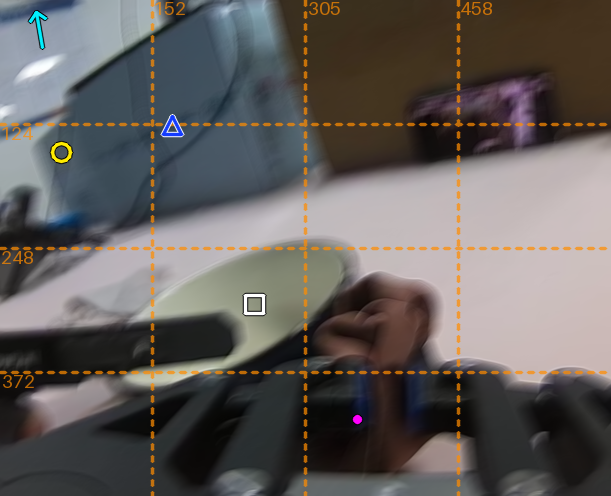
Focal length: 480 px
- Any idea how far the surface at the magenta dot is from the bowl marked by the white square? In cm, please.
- Approx. 15.0 cm.
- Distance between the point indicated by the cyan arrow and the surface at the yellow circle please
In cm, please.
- Approx. 217.6 cm.
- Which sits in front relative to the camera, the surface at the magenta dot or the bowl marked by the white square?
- The surface at the magenta dot.
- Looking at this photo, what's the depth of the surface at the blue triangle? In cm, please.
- Approx. 74.4 cm.
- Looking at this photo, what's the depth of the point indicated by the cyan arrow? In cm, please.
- Approx. 253.7 cm.
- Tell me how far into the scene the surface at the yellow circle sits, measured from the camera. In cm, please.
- Approx. 115.8 cm.
